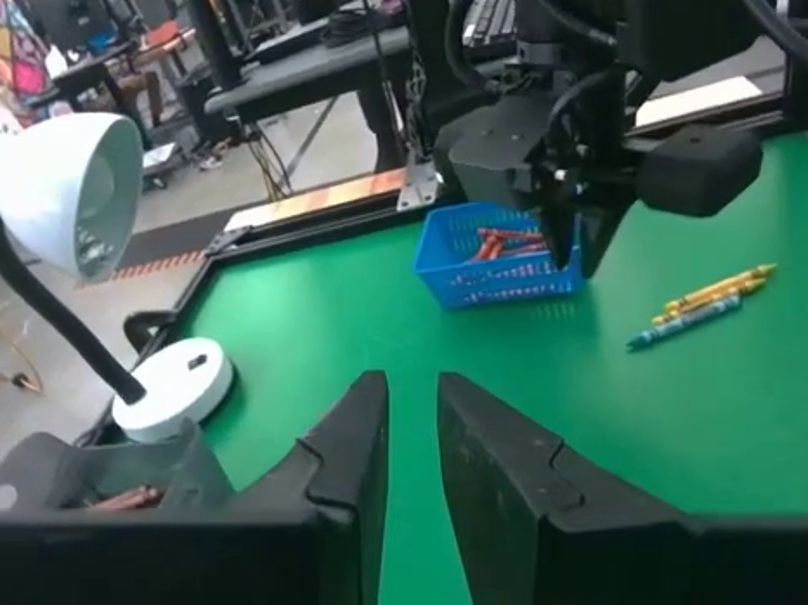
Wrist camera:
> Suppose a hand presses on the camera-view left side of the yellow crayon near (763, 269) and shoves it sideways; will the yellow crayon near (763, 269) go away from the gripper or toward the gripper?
away from the gripper
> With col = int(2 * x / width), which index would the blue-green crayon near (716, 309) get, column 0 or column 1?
column 1
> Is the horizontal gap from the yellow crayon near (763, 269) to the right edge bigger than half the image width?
no
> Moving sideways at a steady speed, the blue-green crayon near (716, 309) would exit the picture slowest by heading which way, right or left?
left
